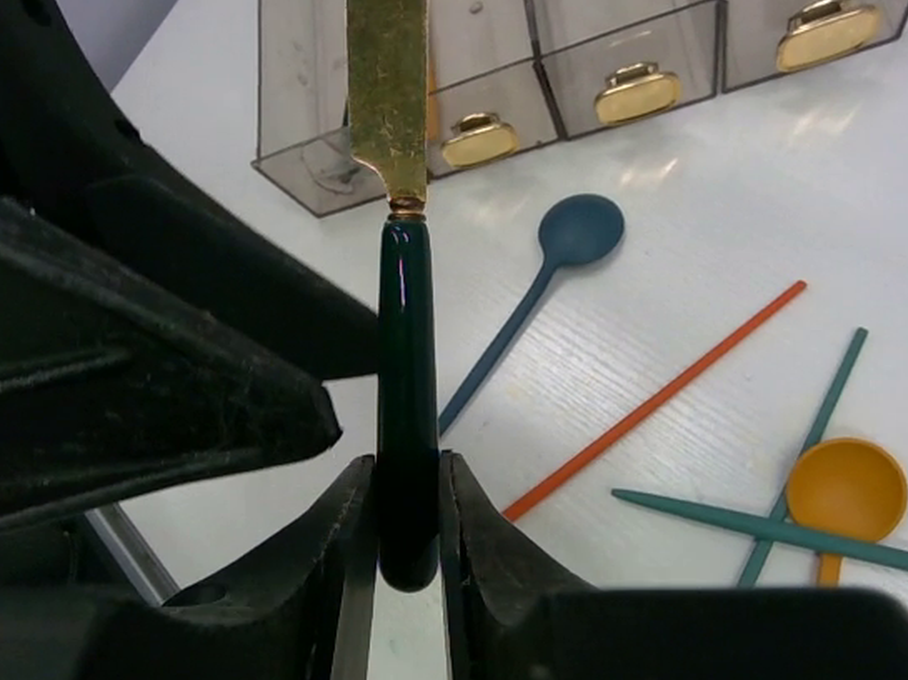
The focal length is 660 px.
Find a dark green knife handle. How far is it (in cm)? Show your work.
Location: (405, 472)
Edges: (405, 590), (410, 220)
Size in pixels = sqrt((410 - 405)^2 + (590 - 220)^2) = 370 px
True size: about 7.6 cm
Depth = focal length * true size / size in pixels = 660 * 7.6 / 370 = 13.6 cm
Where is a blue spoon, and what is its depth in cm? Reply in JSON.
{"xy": [580, 230], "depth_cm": 33.1}
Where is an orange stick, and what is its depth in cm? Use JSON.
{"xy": [653, 404], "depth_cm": 30.2}
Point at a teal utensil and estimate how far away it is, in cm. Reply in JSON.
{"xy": [780, 512], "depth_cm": 27.1}
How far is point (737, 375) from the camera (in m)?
0.294
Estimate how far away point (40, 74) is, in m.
0.134
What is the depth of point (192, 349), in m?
0.102
